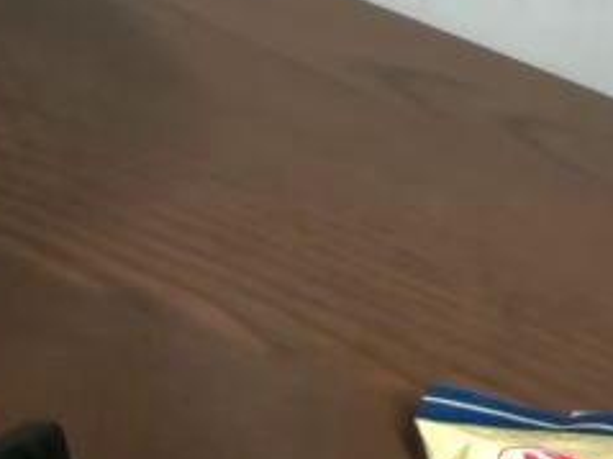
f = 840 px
what's the real distance pixel x=396, y=73 to pixel x=152, y=255
(a) 24 cm (b) 47 cm
-> (a)
What is the distance between the camera and pixel x=152, y=255?
(a) 9 cm (b) 15 cm (c) 35 cm (d) 23 cm
-> (c)
What is the depth value of pixel x=557, y=406?
(a) 6 cm (b) 10 cm (c) 34 cm (d) 19 cm
-> (c)
Please tell me the depth of pixel x=396, y=73 as seen from the camera.
(a) 313 cm (b) 95 cm (c) 172 cm (d) 52 cm
-> (d)
Any idea how far pixel x=378, y=62 is from pixel x=283, y=44?
(a) 2 cm (b) 3 cm (c) 6 cm
-> (c)
Which of pixel x=209, y=378 and pixel x=378, y=62 is the camera farther from?
(a) pixel x=209, y=378 (b) pixel x=378, y=62
-> (b)
